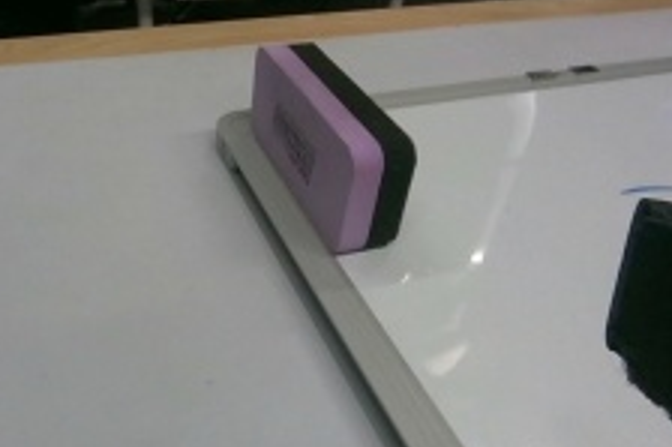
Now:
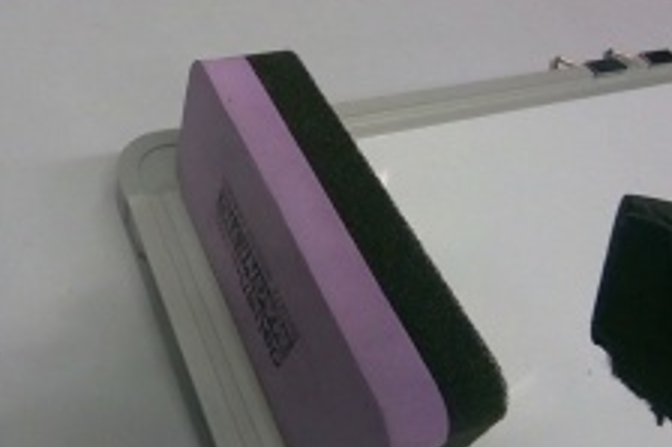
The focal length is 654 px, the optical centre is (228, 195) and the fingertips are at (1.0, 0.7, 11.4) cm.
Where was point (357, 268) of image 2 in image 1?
[341, 108]
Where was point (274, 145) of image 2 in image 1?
[301, 73]
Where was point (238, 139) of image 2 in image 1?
[283, 72]
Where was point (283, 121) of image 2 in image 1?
[306, 64]
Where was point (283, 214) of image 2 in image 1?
[304, 94]
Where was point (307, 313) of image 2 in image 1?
[316, 132]
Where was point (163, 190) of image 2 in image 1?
[244, 134]
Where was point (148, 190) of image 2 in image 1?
[236, 135]
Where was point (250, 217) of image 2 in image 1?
[289, 109]
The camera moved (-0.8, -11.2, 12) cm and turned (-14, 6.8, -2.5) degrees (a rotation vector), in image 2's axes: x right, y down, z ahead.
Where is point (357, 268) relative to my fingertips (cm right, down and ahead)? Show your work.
Same point in image 1: (341, 108)
Lens distortion: small
Corrected for the turn = (341, 108) rotated by (14, -6.8, 2.5) degrees = (274, -58)
Shift in y = -58 - 268 = -326 px
Pixels from centre = -58 - 195 = -253 px
Depth = (focal length * move down - pixels from centre * move ahead) / shift = (654 * (-11.2) - (-253) * 12) / (-326) = (-7324.8 - (-3036)) / (-326) = -4288.8 / (-326) = 13.2 cm
Right of the camera = (x - centre x) * depth / focal length = (357 - 228) * 13.2 / 654 = 2.6 cm
Down from the camera = (y - centre y) * depth / focal length = (268 - 195) * 13.2 / 654 = 1.5 cm
From the fingertips = (right, down, depth) - fingertips = (2.6, 1.5, 13.2) - (1.0, 0.7, 11.4) = (1.6, 0.8, 1.8) cm
Between the fingers? maybe
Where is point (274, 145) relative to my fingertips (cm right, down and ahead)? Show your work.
Same point in image 1: (301, 73)
Lens distortion: small
Corrected for the turn = (301, 73) rotated by (14, -6.8, 2.5) degrees = (235, -101)
Shift in y = -101 - 145 = -246 px
Pixels from centre = -101 - 195 = -296 px
Depth = (focal length * move down - pixels from centre * move ahead) / shift = (654 * (-11.2) - (-296) * 12) / (-246) = (-7324.8 - (-3552)) / (-246) = -3772.8 / (-246) = 15.3 cm
Right of the camera = (x - centre x) * depth / focal length = (274 - 228) * 15.3 / 654 = 1.1 cm
Down from the camera = (y - centre y) * depth / focal length = (145 - 195) * 15.3 / 654 = -1.2 cm
From the fingertips = (right, down, depth) - fingertips = (1.1, -1.2, 15.3) - (1.0, 0.7, 11.4) = (0.1, -1.9, 3.9) cm
Between the fingers? no
